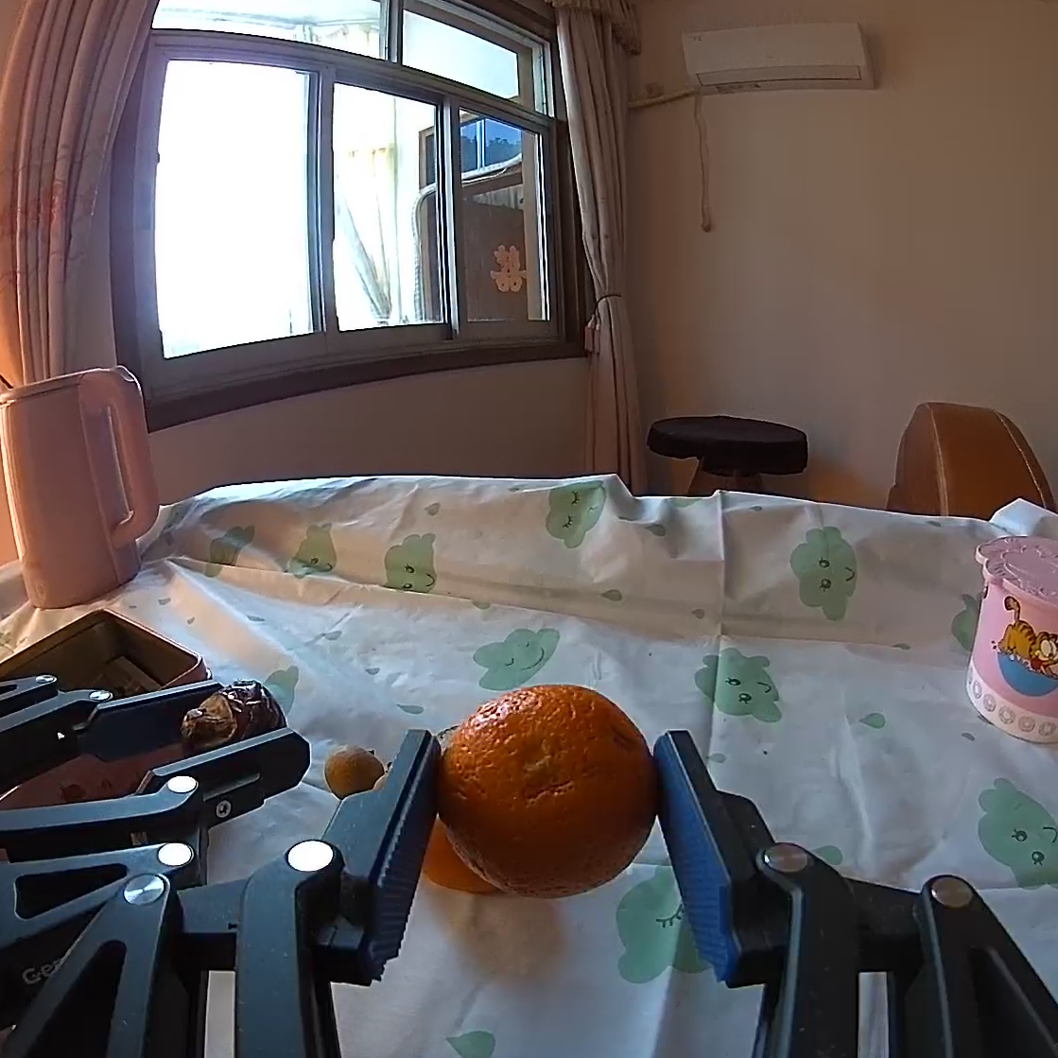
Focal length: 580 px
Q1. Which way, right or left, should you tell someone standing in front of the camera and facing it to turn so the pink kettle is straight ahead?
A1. right

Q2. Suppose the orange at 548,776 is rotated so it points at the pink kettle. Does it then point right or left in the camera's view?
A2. left

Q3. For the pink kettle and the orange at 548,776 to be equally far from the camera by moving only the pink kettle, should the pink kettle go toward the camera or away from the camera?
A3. toward the camera

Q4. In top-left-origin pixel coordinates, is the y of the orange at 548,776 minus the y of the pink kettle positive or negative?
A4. positive

